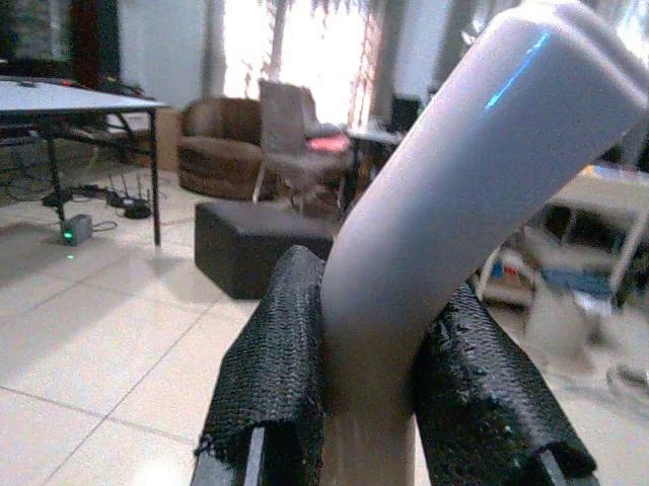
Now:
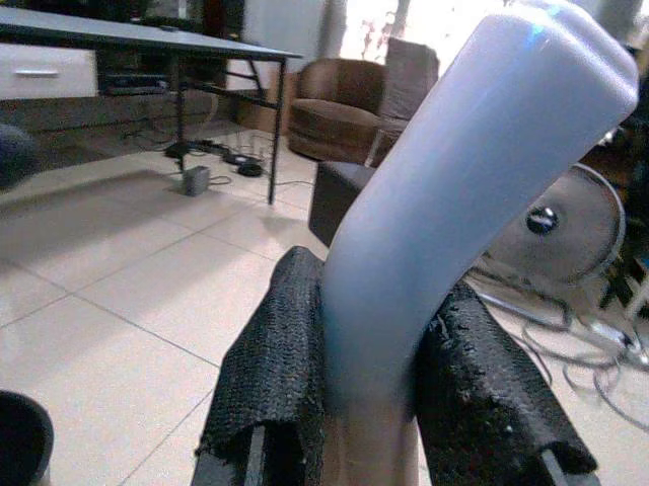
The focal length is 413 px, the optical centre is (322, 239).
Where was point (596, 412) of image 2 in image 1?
hidden
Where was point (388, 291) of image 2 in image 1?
moved
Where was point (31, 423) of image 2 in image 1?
out of view
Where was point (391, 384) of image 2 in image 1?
moved
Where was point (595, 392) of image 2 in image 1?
hidden
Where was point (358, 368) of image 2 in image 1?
moved
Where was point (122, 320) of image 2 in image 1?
out of view
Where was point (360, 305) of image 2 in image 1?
moved
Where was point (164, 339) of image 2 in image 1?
[38, 396]
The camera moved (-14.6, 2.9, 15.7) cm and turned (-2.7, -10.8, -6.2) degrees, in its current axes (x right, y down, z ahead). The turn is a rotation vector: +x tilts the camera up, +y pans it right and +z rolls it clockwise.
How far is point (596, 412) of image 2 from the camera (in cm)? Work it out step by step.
In image 1: hidden, so can't triangulate
Depth by eye ~ 97.3 cm
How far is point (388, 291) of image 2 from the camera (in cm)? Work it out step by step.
In image 1: it moved, so can't triangulate
Depth by eye ~ 6.7 cm
